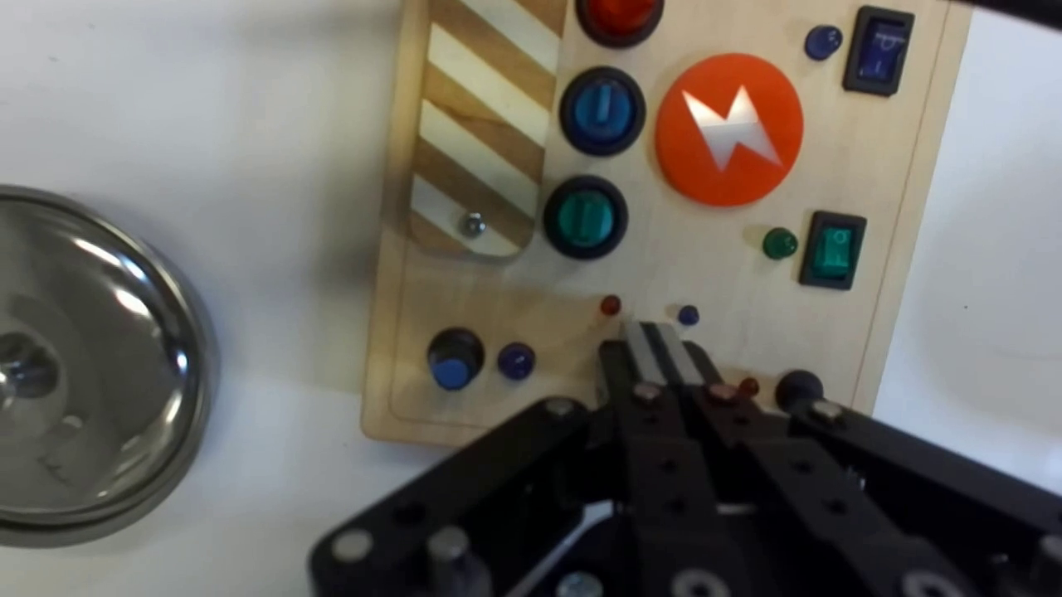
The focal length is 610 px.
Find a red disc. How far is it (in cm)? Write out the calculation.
Location: (729, 132)
Edges: (724, 206), (735, 54)
Apparent size = √((735 - 724)² + (206 - 54)²) = 152 px
Actual size ≈ 3.9 cm
Depth = focal length · actual size / apparent size = 610 · 3.9 / 152 = 15.7 cm
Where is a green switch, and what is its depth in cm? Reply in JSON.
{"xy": [834, 251], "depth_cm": 16.9}
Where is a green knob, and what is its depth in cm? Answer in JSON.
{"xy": [585, 216], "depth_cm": 16.0}
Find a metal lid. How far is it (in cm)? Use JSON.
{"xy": [91, 366], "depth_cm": 16.1}
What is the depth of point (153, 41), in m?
0.177
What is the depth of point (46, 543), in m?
0.173
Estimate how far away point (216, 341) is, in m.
0.192
